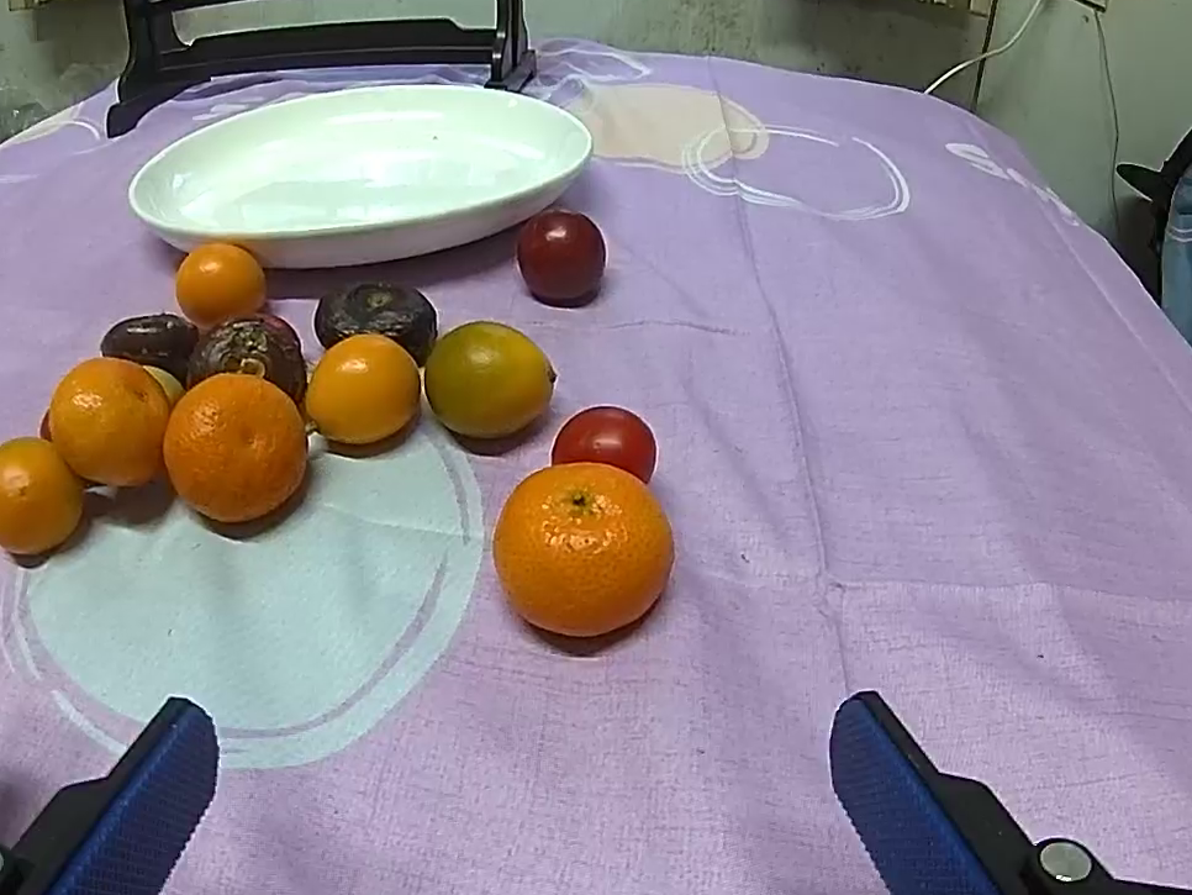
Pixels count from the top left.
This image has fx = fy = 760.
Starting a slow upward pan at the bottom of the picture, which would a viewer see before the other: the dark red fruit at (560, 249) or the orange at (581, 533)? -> The orange.
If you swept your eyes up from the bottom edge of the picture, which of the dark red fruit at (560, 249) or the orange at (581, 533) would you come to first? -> The orange.
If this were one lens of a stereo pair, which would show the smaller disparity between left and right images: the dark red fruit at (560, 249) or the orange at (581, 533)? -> The dark red fruit.
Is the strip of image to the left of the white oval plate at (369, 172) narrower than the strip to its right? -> Yes.
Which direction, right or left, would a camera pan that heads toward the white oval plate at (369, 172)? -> Left.
